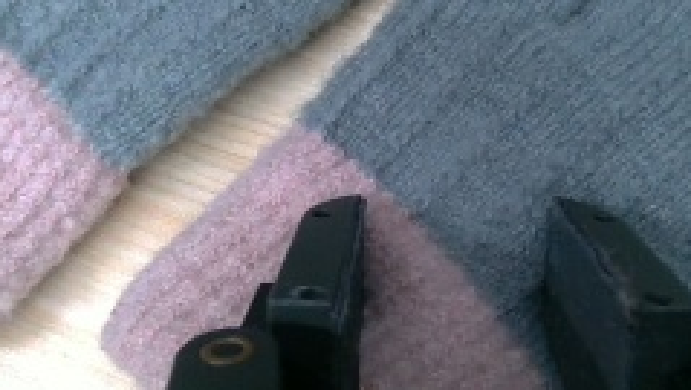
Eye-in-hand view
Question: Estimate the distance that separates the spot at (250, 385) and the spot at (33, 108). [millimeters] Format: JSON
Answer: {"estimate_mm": 84}

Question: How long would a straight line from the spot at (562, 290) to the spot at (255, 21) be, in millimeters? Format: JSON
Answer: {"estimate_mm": 74}

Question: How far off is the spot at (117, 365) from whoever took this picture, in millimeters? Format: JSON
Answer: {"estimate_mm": 115}

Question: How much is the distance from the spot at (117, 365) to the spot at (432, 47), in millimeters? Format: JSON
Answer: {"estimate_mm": 81}

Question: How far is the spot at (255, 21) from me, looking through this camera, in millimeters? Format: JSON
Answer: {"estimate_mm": 119}

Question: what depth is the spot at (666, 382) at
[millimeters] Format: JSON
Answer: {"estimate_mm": 62}

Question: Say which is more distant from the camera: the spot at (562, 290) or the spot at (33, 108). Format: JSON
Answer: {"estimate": "spot at (33, 108)"}

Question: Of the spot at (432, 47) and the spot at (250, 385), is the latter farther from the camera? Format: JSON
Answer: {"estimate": false}

